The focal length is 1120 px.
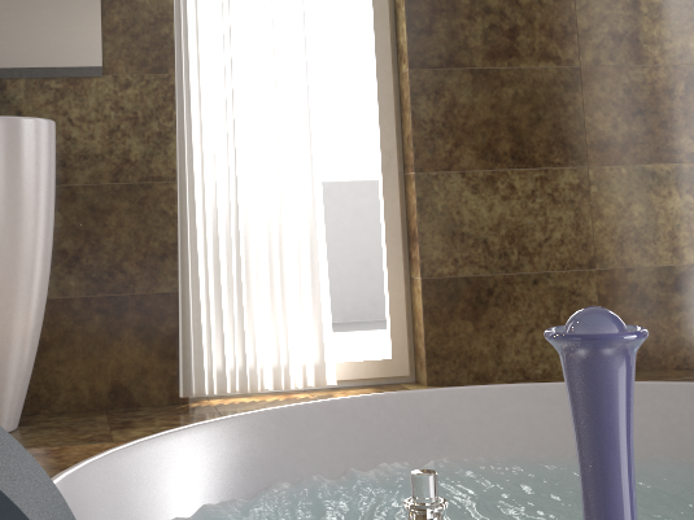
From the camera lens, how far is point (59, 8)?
3.54 m

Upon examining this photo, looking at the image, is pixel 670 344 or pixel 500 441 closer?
pixel 500 441

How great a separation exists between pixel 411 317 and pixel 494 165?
60cm

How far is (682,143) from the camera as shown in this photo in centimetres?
412

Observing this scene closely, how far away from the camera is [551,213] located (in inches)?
157

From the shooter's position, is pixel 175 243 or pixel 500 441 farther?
pixel 175 243

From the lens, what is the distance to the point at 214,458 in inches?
84.3

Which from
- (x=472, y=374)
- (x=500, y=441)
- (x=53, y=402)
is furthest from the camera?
(x=472, y=374)

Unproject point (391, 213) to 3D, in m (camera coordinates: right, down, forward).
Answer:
(0.15, -0.17, 3.96)

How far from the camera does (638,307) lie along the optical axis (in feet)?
13.4

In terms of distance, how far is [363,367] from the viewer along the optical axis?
3.95 meters

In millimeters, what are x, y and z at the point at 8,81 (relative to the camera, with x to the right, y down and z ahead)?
(-1093, -570, 3519)

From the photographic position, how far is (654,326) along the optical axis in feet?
13.5

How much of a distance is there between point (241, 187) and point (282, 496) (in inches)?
66.7

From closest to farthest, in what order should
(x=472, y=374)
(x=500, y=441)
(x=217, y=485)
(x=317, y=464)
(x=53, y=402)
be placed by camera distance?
(x=217, y=485)
(x=317, y=464)
(x=500, y=441)
(x=53, y=402)
(x=472, y=374)

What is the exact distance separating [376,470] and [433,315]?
5.25ft

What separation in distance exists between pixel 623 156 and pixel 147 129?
1.69 metres

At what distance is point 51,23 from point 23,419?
1247mm

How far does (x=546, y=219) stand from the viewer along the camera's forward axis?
13.1ft

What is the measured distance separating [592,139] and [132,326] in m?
1.72

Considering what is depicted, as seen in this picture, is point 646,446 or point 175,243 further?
point 175,243

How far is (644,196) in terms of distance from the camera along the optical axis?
4080 mm

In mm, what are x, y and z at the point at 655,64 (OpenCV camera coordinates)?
(1113, -709, 4081)
